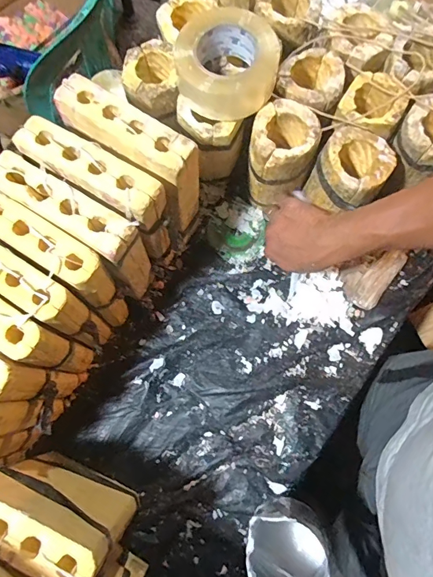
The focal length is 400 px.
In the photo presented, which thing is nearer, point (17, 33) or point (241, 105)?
point (241, 105)

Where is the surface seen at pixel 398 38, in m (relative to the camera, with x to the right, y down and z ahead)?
(0.246, -0.336, 0.556)

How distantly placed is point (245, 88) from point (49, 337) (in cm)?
37.6

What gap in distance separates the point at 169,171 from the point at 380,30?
0.37 m

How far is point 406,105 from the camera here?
534 millimetres

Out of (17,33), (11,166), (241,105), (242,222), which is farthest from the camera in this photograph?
(17,33)

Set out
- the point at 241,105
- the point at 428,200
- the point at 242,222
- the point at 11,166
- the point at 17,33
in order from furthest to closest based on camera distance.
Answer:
the point at 17,33
the point at 242,222
the point at 241,105
the point at 11,166
the point at 428,200

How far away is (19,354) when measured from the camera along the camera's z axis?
1.353ft

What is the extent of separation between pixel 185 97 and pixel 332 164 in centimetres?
21.0

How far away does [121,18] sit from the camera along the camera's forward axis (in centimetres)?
146.1

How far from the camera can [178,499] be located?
0.56 m

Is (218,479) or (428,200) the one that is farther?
(218,479)

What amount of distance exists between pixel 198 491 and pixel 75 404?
220mm

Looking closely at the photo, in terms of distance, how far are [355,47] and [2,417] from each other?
25.26 inches

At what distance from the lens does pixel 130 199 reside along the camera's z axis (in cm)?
45.1

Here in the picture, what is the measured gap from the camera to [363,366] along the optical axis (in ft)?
1.98

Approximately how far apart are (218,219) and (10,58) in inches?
29.48

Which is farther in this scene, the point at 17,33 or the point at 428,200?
the point at 17,33

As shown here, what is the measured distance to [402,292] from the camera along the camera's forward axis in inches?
24.90

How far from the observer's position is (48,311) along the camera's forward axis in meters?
0.42

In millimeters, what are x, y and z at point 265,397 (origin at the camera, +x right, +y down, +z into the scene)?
(73, 162, 591)

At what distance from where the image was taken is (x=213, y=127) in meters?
0.54

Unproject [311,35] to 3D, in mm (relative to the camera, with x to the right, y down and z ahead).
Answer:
(133, -353, 577)
